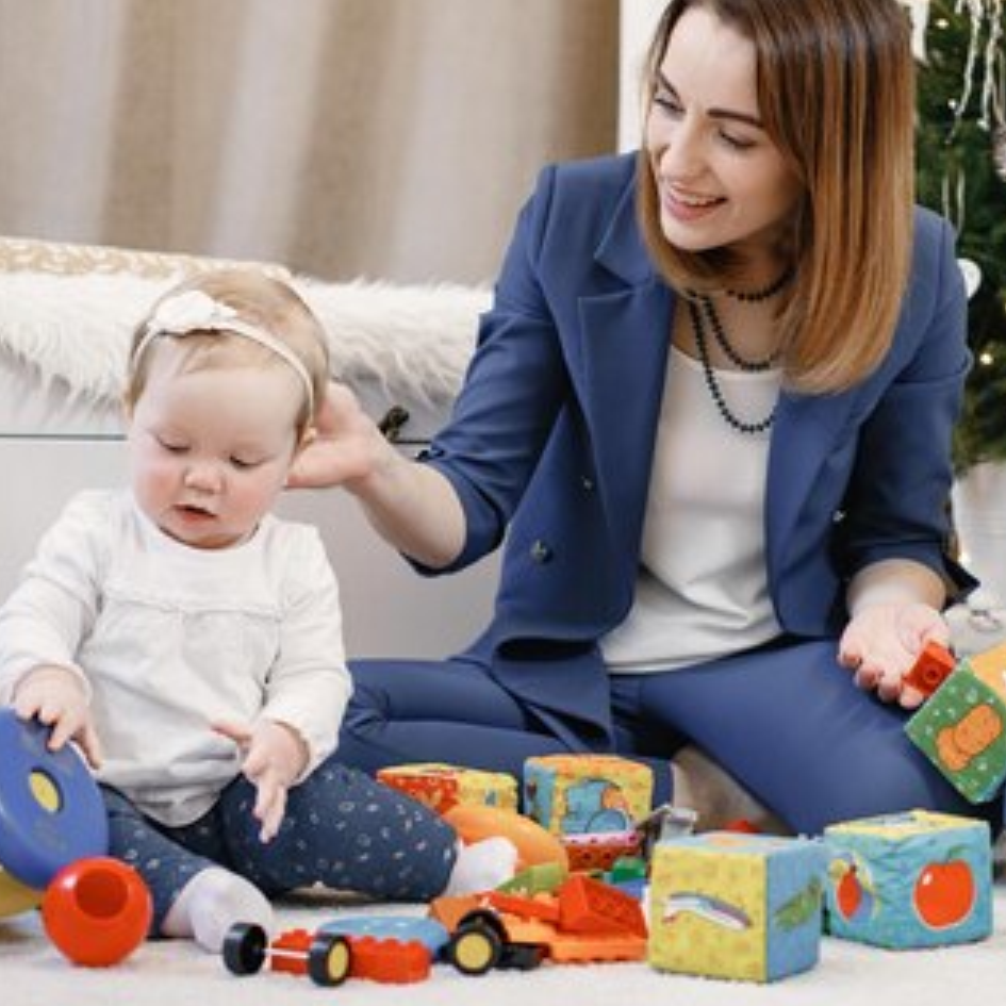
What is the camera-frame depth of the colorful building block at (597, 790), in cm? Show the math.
Edge pixels: (520, 795), (655, 795)
Physical span across the line of sight ≈ 11.2 cm
Span in the image = 655 - 520 = 135 px
Focal length ≈ 2290 px
Depth = focal length * physical span / span in the image = 2290 * 11.2 / 135 = 190.0 cm
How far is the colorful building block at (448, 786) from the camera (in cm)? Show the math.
Edge pixels: (377, 779), (516, 779)
Physical span across the line of sight ≈ 11.3 cm
Span in the image = 516 - 377 = 139 px
Depth = focal length * physical span / span in the image = 2290 * 11.3 / 139 = 186.2 cm
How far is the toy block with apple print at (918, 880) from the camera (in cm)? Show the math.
Edge pixels: (826, 880), (992, 880)
Physical span across the line of sight ≈ 11.9 cm
Span in the image = 992 - 826 = 166 px
Depth = focal length * physical span / span in the image = 2290 * 11.9 / 166 = 164.2 cm
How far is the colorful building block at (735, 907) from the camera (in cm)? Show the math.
Edge pixels: (644, 906), (825, 906)
Physical span across the line of sight ≈ 11.8 cm
Span in the image = 825 - 644 = 181 px
Depth = focal length * physical span / span in the image = 2290 * 11.8 / 181 = 149.3 cm
